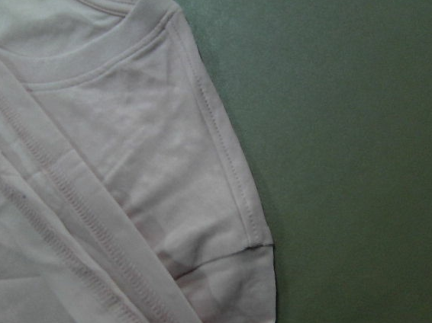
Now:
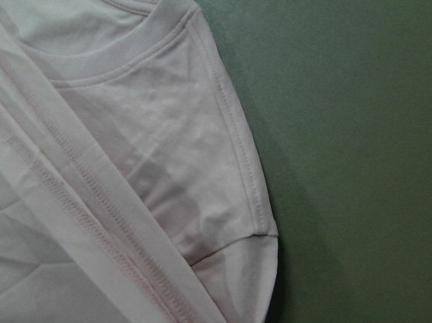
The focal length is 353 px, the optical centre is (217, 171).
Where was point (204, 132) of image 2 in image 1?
[183, 139]
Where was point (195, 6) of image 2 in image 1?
[176, 6]
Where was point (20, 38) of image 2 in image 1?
out of view
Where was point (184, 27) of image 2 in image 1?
[163, 28]
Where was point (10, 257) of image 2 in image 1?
out of view
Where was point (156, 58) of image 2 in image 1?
[133, 60]
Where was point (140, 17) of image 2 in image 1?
[118, 18]
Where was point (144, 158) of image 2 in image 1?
[117, 165]
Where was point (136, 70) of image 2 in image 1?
[112, 73]
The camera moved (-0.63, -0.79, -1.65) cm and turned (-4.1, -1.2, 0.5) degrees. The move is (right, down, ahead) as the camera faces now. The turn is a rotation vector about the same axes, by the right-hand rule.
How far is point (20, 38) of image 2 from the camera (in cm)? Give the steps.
In image 1: out of view, so can't triangulate
Estimated depth ≈ 22.1 cm
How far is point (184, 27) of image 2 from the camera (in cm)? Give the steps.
In image 1: (163, 28)
Lens distortion: small
Without the rotation = (163, 28) rotated by (4.1, 1.2, -0.5) degrees = (168, -1)
Shift in y = -1 - 27 = -28 px
Pixels from centre = -1 - 171 = -172 px
Depth = (focal length · move down - pixels from centre · move ahead) / shift = (353 · (-0.79) - (-172) · (-1.65)) / (-28) = (-278.87 - 283.8) / (-28) = -562.67 / (-28) = 20.1 cm
